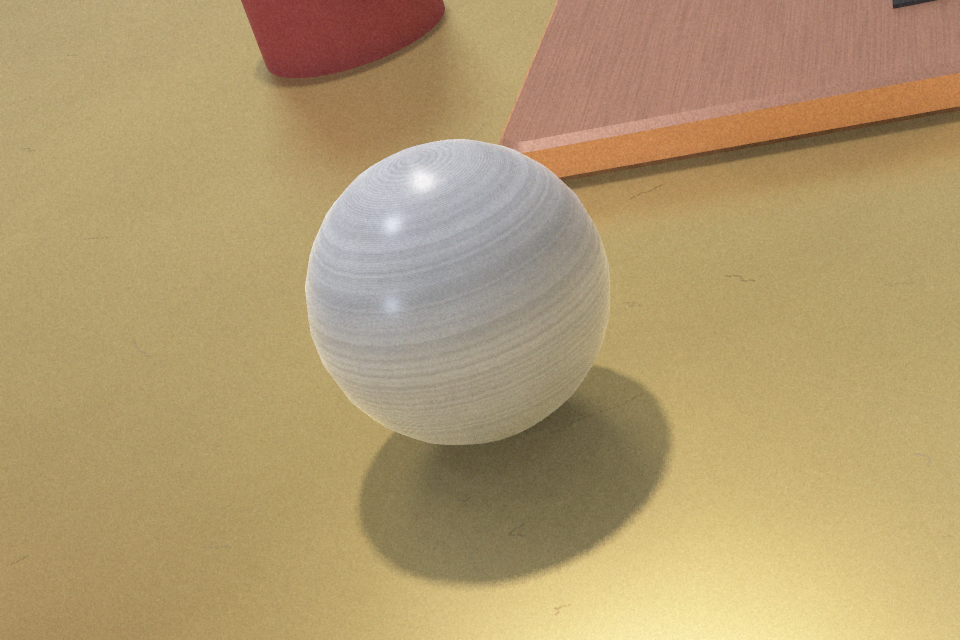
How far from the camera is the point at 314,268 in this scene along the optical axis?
12.64 inches

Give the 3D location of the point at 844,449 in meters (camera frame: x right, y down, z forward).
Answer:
(0.062, 0.022, 0.304)

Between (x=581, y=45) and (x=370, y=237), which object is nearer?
(x=370, y=237)

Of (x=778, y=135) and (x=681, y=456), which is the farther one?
(x=778, y=135)

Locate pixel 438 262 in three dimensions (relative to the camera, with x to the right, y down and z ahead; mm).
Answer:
(-7, -10, 305)

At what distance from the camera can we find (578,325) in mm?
315

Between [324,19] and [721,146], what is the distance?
164 millimetres

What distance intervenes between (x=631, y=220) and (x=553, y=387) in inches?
3.60

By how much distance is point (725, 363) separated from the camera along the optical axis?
33.8 centimetres

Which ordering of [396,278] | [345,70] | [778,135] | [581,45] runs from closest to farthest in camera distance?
1. [396,278]
2. [778,135]
3. [581,45]
4. [345,70]

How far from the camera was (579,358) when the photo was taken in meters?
0.319

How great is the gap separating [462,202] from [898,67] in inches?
5.39

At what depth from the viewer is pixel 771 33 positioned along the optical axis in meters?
0.436

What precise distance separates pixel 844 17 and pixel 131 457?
0.654 ft

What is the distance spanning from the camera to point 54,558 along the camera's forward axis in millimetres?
349

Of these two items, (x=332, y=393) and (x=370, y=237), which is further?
(x=332, y=393)

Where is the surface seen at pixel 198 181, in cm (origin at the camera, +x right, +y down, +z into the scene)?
(-7.8, -3.9, 49.7)

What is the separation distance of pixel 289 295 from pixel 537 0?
0.166 m

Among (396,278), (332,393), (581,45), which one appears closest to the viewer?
(396,278)

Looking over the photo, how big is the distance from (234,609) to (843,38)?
0.204m

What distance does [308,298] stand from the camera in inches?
12.76

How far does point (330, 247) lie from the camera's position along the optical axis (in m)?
0.317

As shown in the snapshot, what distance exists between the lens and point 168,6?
2.144 ft
